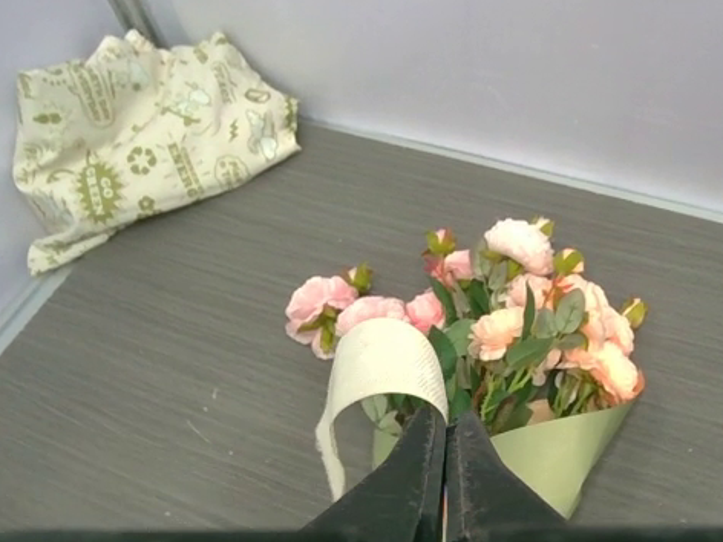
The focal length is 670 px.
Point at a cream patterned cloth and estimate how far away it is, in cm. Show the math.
Location: (155, 126)
Edges: (15, 181), (257, 72)
Size in pixels = √((257 - 15)² + (181 - 72)²) = 265 px
Real size ≈ 29.4 cm
Depth = focal length × real size / size in pixels = 670 × 29.4 / 265 = 74.3 cm
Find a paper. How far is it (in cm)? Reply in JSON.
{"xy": [385, 359], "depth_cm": 15.5}
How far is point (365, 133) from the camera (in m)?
0.813
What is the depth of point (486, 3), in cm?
63.1
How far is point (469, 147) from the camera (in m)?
0.781
